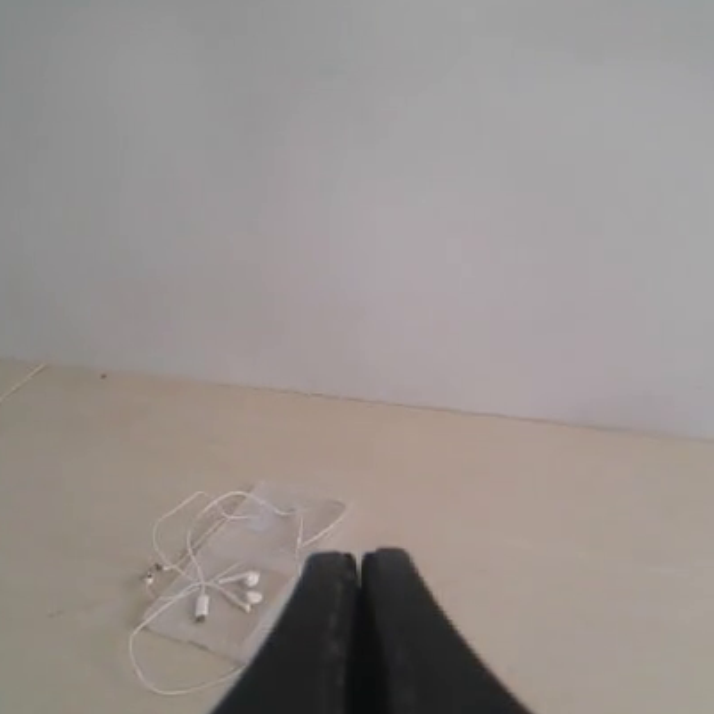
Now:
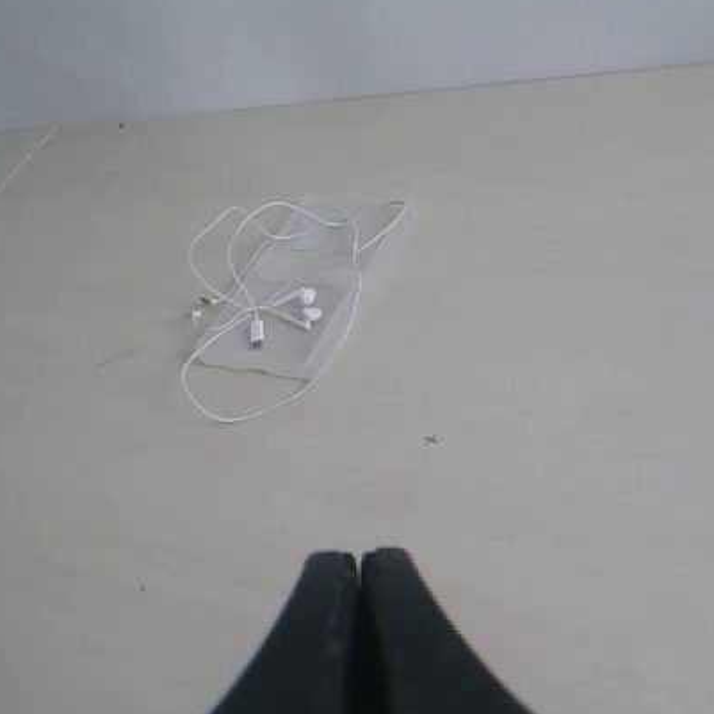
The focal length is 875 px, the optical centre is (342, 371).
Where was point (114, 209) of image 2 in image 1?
[87, 457]
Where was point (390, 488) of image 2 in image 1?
out of view
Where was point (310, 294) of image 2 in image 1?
[255, 578]
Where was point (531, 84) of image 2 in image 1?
[463, 416]
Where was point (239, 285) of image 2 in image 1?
[191, 557]
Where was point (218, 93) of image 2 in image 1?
[197, 367]
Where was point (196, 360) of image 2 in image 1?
[144, 627]
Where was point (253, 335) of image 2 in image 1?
[198, 609]
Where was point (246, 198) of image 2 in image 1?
[209, 471]
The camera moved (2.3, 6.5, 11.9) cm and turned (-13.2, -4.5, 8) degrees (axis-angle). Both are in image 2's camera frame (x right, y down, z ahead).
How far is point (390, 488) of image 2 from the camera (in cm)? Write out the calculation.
Match in image 1: out of view, so can't triangulate
Estimated depth ≈ 53.1 cm
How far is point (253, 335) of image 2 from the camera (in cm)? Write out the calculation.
Match in image 1: (198, 609)
Lens distortion: small
Without the rotation = (198, 609) rotated by (13.2, 4.5, -8) degrees = (291, 413)
Parallax in y = 413 − 335 = 78 px
Pixels from centre = 413 − 371 = 42 px
Depth = (focal length × move down − pixels from centre × move ahead) / parallax = (875 × 6.5 − 42 × 11.9) / 78 = (5687.5 − 499.8) / 78 = 5187.7 / 78 = 66.5 cm
